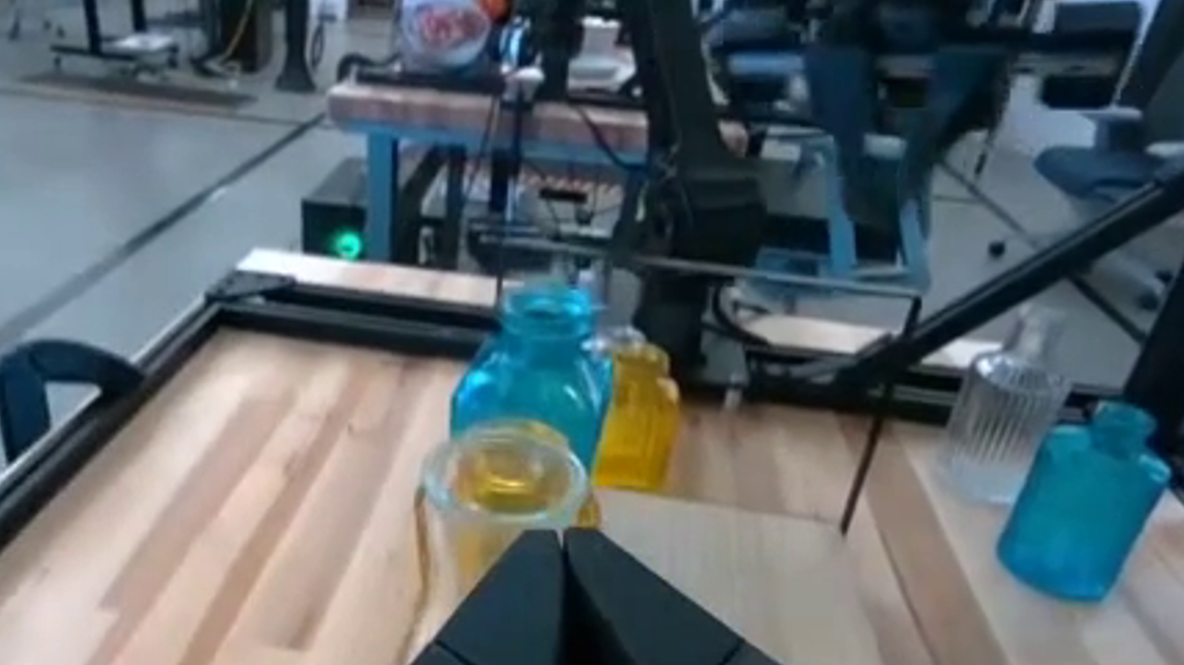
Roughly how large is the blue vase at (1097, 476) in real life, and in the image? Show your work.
Real size: about 11.6 cm
Edges: (1039, 589), (1134, 408)
Size in pixels = sqrt((1134 - 1039)^2 + (589 - 408)^2) = 204 px
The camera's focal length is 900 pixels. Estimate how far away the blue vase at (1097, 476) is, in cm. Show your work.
Distance from the camera = focal length * real size / size in pixels = 900 * 11.6 / 204 = 51.2 cm
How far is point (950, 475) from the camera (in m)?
0.621
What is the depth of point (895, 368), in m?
0.679
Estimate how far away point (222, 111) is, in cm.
502.7
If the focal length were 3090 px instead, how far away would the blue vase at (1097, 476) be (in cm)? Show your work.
Distance from the camera = focal length * real size / size in pixels = 3090 * 11.6 / 204 = 175.7 cm
